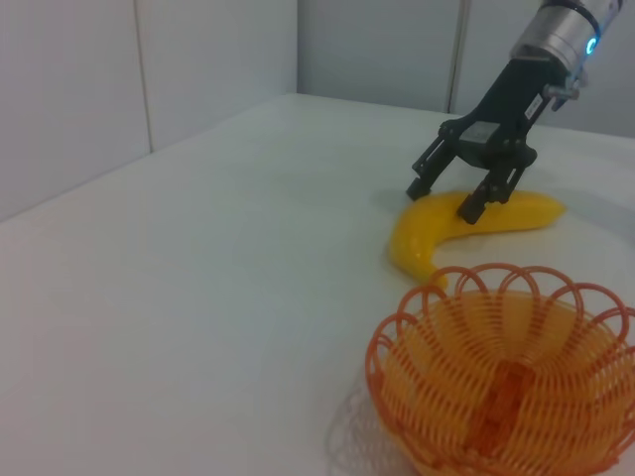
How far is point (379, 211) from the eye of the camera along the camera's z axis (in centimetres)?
53.4

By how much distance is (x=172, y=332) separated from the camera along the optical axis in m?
0.372

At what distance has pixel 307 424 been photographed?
12.00 inches

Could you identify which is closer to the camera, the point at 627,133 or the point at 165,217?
the point at 165,217

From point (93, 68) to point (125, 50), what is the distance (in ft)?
0.145

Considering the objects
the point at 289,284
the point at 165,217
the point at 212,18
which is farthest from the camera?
the point at 212,18

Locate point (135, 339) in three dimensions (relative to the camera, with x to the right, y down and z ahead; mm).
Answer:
(-106, 60, 366)

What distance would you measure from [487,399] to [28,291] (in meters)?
0.304

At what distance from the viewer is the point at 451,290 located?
405mm

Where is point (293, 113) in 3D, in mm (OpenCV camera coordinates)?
(-24, -171, 813)

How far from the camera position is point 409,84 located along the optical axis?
2.782ft

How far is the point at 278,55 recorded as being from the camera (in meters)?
0.844

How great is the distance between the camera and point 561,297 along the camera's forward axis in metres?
0.373

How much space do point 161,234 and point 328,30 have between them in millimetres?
498

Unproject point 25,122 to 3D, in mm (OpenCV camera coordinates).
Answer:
(-235, -98, 503)

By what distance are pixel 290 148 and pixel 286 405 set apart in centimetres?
41.5

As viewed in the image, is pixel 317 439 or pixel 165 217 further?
pixel 165 217

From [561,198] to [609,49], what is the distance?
0.295 m

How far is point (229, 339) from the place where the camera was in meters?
0.367

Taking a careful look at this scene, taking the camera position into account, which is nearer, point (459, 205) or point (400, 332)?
point (400, 332)

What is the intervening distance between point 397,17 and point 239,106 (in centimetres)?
24.6

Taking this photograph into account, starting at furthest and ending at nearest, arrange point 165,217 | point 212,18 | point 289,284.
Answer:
point 212,18
point 165,217
point 289,284

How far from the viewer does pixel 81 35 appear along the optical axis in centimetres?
53.4
